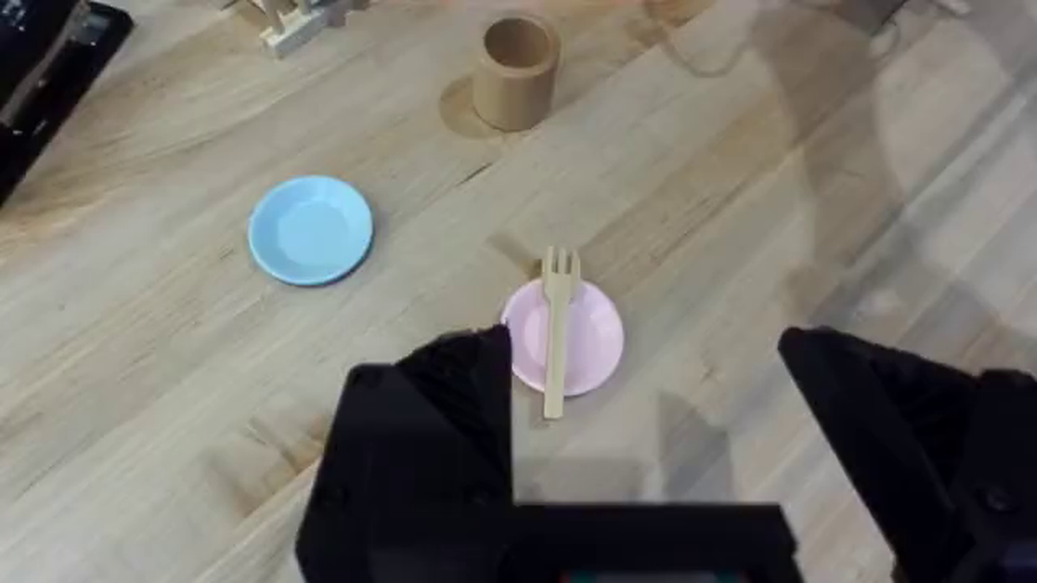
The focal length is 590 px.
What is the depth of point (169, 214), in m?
0.394
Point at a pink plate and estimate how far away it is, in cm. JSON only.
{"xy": [587, 339], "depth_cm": 37.9}
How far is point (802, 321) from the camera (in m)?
0.400
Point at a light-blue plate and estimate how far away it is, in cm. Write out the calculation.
Pixel: (311, 230)
Edge pixels: (247, 230), (373, 230)
Span in the image = 373 - 247 = 126 px
True span ≈ 8.0 cm
Distance from the camera = focal length × true span / span in the image = 590 × 8.0 / 126 = 37.5 cm
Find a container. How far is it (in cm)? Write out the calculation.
Pixel: (519, 72)
Edge pixels: (478, 66), (554, 80)
Span in the image = √((554 - 478)² + (80 - 66)²) = 77 px
True span ≈ 5.3 cm
Distance from the camera = focal length × true span / span in the image = 590 × 5.3 / 77 = 40.6 cm
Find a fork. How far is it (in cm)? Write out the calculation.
Pixel: (556, 329)
Edge pixels: (561, 248), (561, 417)
Span in the image = 417 - 248 = 169 px
True span ≈ 11.1 cm
Distance from the camera = focal length × true span / span in the image = 590 × 11.1 / 169 = 38.8 cm
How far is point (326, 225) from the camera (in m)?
0.395
